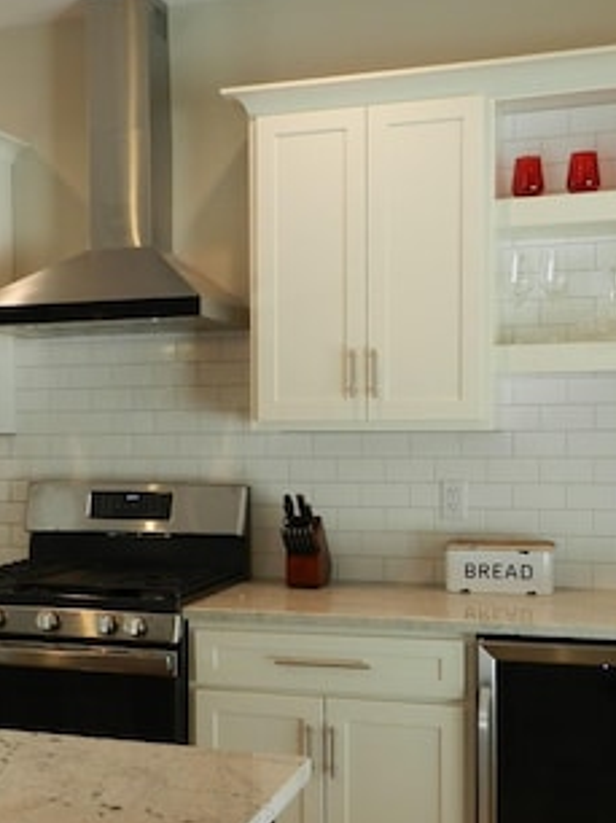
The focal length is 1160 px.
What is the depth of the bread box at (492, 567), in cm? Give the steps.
Edge pixels: (443, 566), (554, 568)
True size ≈ 31.6 cm
Size in the image = sqrt((554 - 443)^2 + (568 - 566)^2) = 111 px
Depth = focal length * true size / size in the image = 1160 * 31.6 / 111 = 330.2 cm
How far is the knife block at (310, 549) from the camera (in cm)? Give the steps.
Edge pixels: (314, 518), (316, 589)
True size ≈ 21.5 cm
Size in the image = sqrt((316 - 314)^2 + (589 - 518)^2) = 71 px
Depth = focal length * true size / size in the image = 1160 * 21.5 / 71 = 351.3 cm
